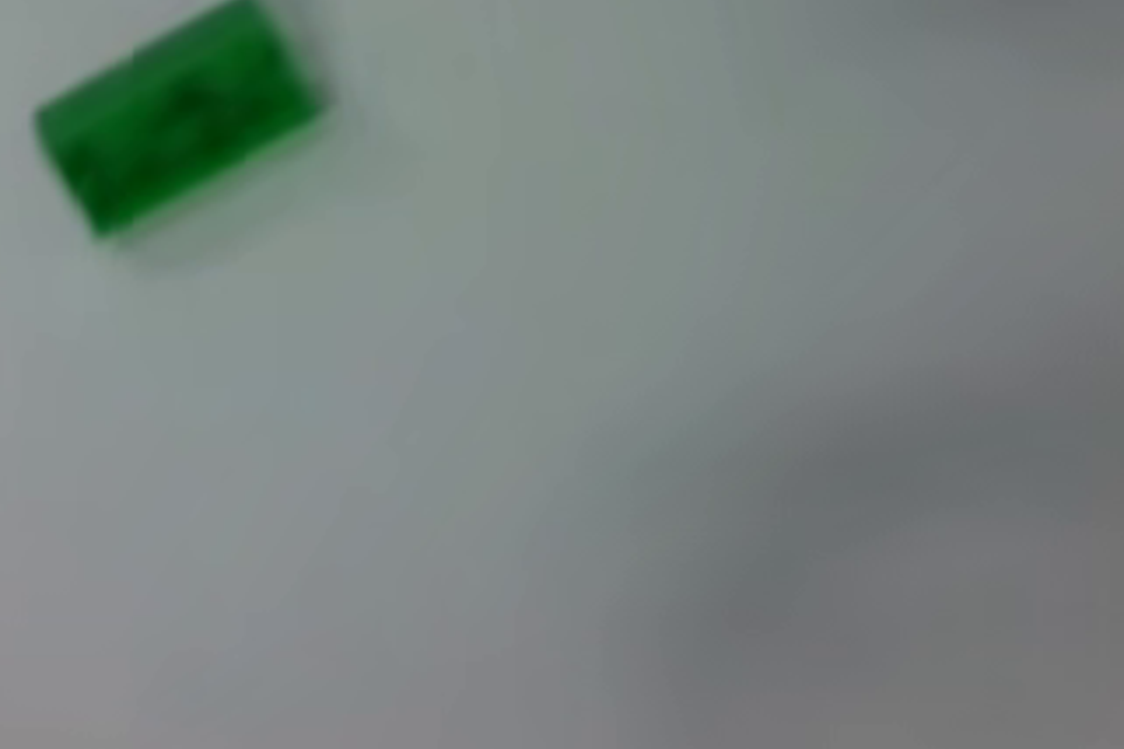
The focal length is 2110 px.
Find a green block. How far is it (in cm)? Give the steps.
Pixel: (204, 96)
Edges: (63, 181), (290, 49)
Apparent size = √((290 − 63)² + (181 − 49)²) = 263 px
Real size ≈ 3.1 cm
Distance from the camera = focal length × real size ÷ apparent size = 2110 × 3.1 ÷ 263 = 24.9 cm
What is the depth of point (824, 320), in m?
0.242
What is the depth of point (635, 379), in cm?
24.3
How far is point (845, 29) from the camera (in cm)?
25.4
